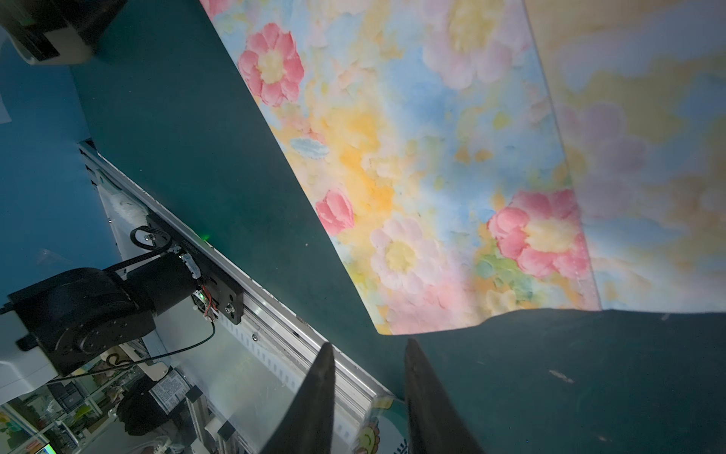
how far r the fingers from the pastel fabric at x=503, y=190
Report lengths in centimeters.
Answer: 9.8 centimeters
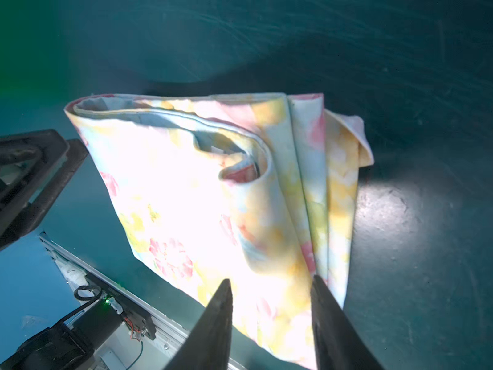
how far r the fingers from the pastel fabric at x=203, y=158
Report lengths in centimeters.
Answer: 6.6 centimeters
